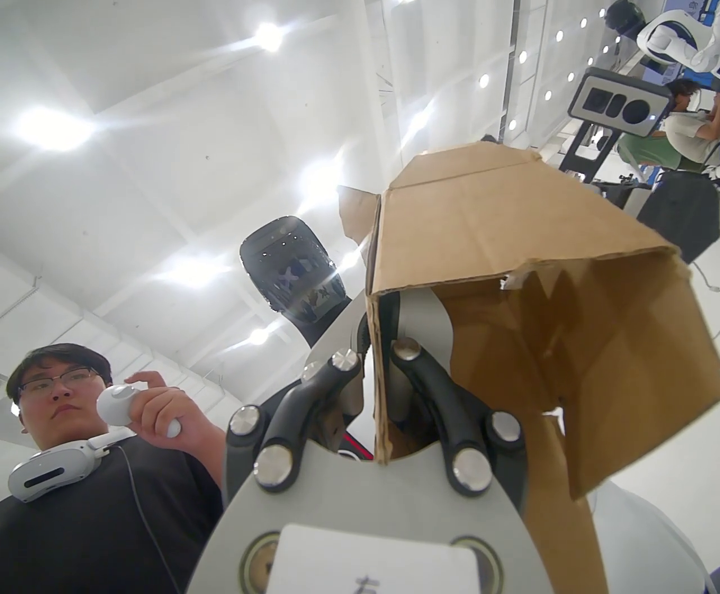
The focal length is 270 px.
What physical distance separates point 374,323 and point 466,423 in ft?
0.13

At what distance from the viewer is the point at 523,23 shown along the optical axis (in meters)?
4.06

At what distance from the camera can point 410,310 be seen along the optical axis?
9.7cm

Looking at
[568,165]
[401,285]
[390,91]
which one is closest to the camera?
[401,285]

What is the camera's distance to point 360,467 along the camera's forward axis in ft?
0.20

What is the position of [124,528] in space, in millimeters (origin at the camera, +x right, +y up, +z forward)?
(-378, -388, 376)

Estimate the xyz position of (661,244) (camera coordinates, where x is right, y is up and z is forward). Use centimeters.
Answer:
(8.2, 1.1, 7.0)

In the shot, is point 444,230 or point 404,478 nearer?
point 404,478

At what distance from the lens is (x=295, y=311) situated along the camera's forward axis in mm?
517

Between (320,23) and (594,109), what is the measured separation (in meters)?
3.82

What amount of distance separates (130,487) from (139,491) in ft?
0.07

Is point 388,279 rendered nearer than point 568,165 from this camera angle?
Yes

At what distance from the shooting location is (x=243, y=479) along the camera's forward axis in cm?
6.2

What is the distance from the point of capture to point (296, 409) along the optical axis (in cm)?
7.3

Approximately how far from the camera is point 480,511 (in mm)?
52

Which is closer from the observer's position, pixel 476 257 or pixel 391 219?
pixel 476 257

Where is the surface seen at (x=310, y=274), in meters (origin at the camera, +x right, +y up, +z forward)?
(-0.098, 0.019, 0.517)

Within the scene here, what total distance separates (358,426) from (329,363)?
0.33 meters

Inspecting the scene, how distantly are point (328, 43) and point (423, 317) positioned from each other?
3966 mm

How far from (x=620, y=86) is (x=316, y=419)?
0.973 feet

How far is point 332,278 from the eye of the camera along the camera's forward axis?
53.5 cm

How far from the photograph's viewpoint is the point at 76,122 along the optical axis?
7.640ft

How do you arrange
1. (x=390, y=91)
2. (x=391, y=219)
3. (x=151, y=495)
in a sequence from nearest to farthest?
(x=391, y=219), (x=151, y=495), (x=390, y=91)
